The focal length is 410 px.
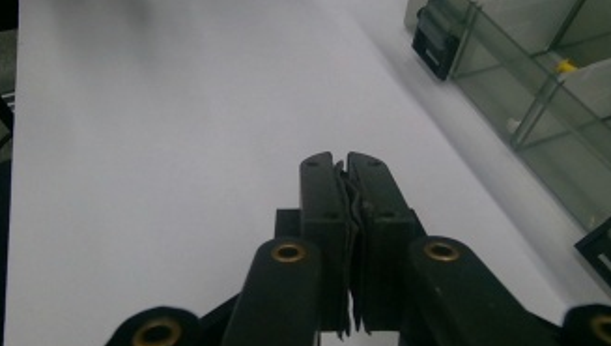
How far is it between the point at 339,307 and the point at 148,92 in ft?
0.524

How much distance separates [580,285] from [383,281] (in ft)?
0.352

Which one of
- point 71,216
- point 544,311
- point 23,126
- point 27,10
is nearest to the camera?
point 544,311

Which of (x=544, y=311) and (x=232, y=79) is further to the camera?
(x=232, y=79)

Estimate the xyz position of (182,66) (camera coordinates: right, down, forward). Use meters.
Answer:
(-0.064, -0.055, 0.209)

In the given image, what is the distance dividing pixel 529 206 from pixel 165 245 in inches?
5.61

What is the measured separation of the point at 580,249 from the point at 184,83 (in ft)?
0.600

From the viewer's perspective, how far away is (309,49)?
21.7 cm

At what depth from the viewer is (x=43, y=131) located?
184 millimetres

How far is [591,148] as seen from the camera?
0.134 m

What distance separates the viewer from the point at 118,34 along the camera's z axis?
224mm

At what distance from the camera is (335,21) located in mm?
230

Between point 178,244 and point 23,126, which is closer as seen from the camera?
point 178,244

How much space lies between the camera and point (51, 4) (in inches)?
9.43

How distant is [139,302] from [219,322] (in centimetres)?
9.3

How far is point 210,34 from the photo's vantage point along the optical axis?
8.80 inches

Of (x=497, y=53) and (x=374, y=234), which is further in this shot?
(x=497, y=53)

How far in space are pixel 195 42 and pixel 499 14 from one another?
0.500ft

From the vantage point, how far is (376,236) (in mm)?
76

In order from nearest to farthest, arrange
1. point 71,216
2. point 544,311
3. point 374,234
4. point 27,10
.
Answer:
1. point 374,234
2. point 544,311
3. point 71,216
4. point 27,10

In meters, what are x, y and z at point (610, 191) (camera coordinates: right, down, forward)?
(0.100, 0.006, 0.133)

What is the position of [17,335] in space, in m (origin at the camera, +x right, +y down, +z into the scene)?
(-0.095, 0.054, 0.134)

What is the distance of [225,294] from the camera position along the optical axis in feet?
0.466
